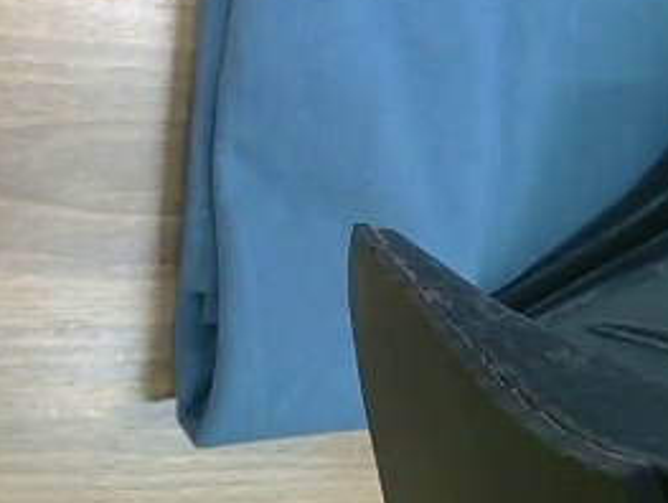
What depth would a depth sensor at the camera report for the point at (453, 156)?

It's roughly 29 cm from the lens.

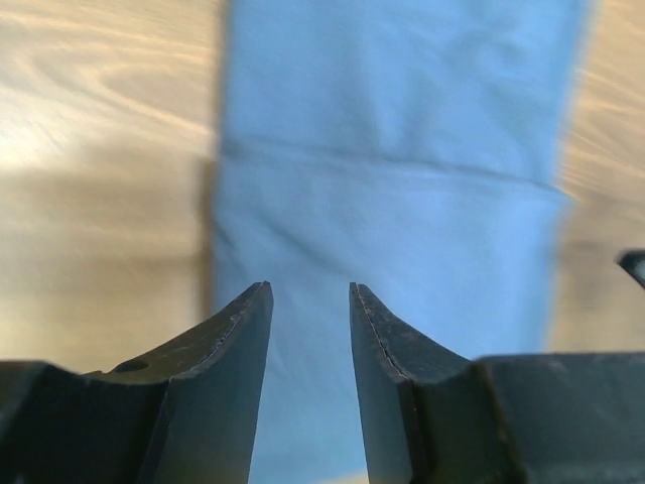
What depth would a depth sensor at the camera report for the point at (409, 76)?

It's roughly 23 cm from the lens.

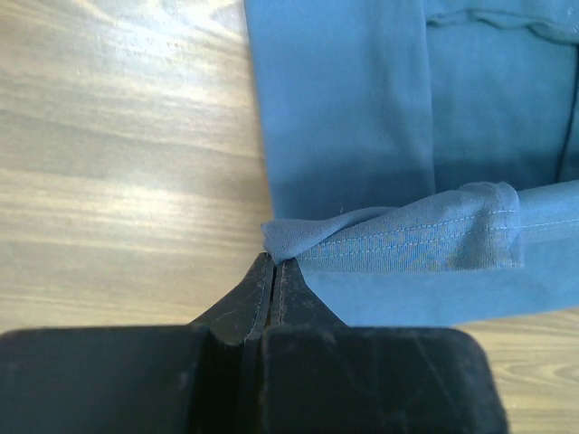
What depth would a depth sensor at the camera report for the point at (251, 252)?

It's roughly 22 cm from the lens.

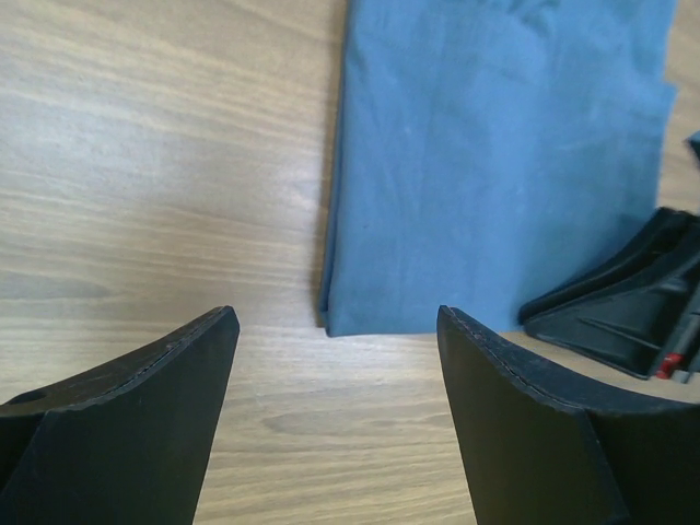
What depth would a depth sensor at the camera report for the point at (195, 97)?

It's roughly 21 cm from the lens.

